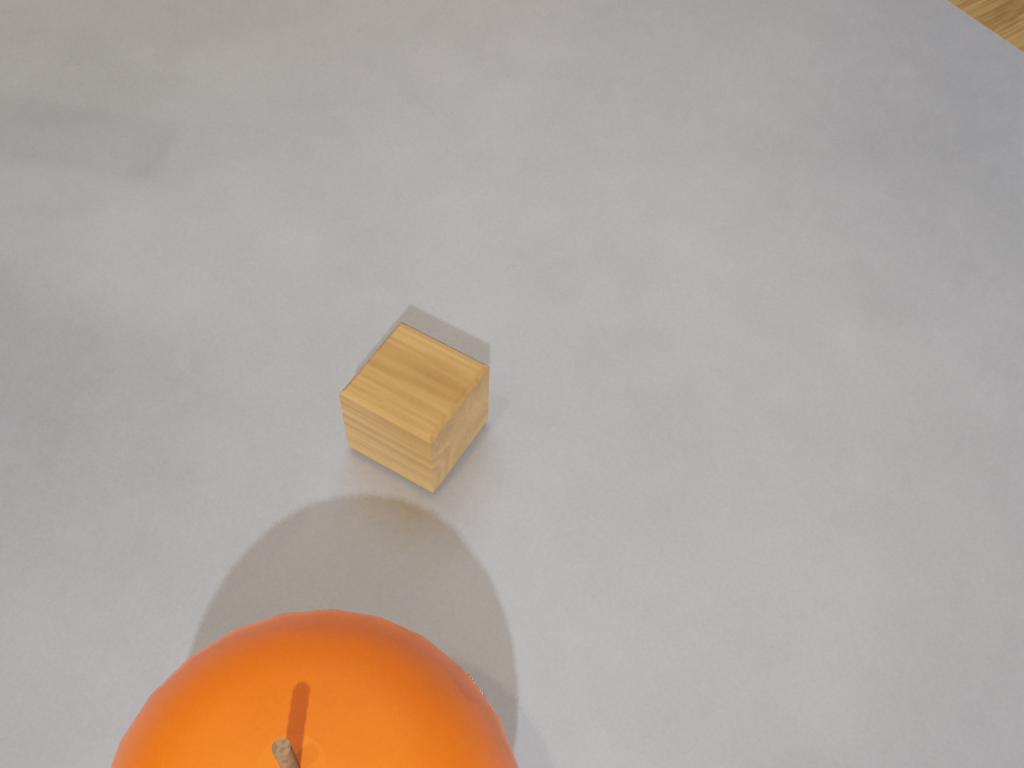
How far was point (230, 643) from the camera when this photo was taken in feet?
0.558

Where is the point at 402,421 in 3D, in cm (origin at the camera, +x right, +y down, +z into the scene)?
(-2.3, 0.8, 22.9)

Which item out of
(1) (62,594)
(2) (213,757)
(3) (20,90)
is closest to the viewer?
(2) (213,757)

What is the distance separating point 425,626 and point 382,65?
184 mm

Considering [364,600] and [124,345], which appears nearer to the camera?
[364,600]

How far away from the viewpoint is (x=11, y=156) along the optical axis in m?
0.304

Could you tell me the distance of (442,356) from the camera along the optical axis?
0.239 m

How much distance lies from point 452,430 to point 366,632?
0.073 metres

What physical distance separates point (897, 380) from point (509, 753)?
150 millimetres

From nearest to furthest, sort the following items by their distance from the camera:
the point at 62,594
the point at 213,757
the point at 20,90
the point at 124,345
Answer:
1. the point at 213,757
2. the point at 62,594
3. the point at 124,345
4. the point at 20,90

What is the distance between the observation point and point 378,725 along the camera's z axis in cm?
15.6

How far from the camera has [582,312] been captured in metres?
0.279

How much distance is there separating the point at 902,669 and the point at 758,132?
0.165 m

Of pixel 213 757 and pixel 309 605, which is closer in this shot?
pixel 213 757

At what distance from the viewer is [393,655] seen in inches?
6.58

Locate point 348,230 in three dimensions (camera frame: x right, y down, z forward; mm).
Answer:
(-45, -42, 292)

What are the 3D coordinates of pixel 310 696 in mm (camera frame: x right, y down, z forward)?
(-30, 46, 157)

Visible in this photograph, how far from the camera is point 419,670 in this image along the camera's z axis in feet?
0.548

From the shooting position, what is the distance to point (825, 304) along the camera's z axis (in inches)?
11.15

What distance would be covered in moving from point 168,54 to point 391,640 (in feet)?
0.759

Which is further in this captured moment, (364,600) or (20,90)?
(20,90)

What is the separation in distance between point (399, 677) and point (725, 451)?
119 millimetres

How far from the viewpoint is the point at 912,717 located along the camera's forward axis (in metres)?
0.221
